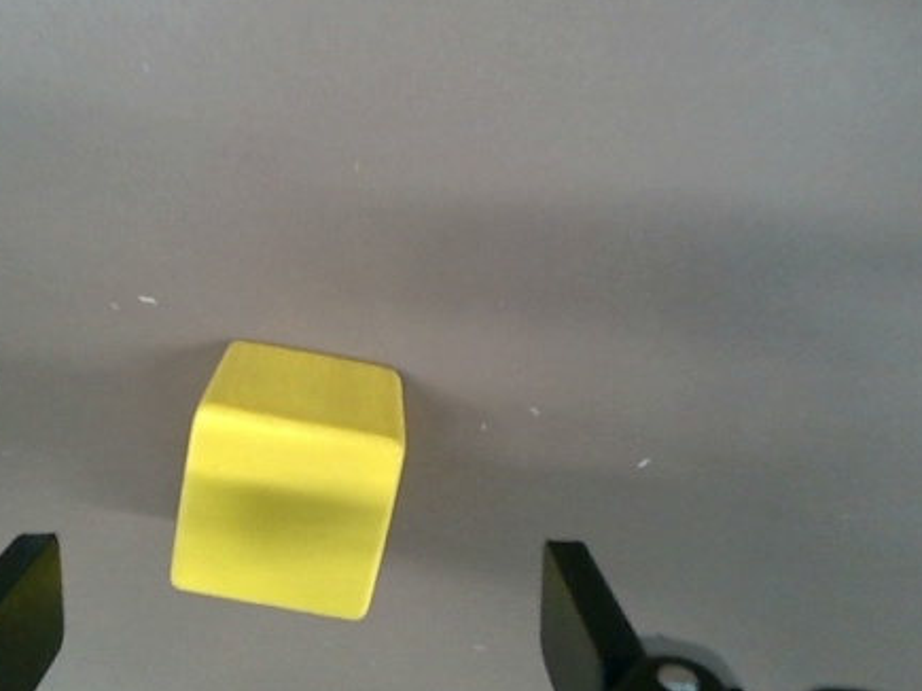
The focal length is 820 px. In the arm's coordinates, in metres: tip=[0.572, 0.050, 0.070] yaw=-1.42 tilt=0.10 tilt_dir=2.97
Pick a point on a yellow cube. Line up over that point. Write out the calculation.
Yellow cube: at (299, 433)
Spot straight below the gripper: (319, 494)
Offset right in the image: about -0.005 m
Offset up in the image: about 0.014 m
Image right, in the arm's axes = (cos(yaw), sin(yaw)) = (cos(-1.42), sin(-1.42)) = (0.150, -0.989)
Image up, in the arm's axes = (-sin(yaw), cos(yaw)) = (0.989, 0.150)
Move = offset right * image right + offset up * image up = -0.005 * (0.150, -0.989) + 0.014 * (0.989, 0.150) = (0.013, 0.007) m
Target = tip + move = (0.572, 0.050) + (0.013, 0.007) = (0.585, 0.057) m
Length of the move = sqrt(0.013^2 + 0.007^2) = 0.015 m
Lined up to begin with (within 0.02 m)? 0.015 < 0.02, so yes
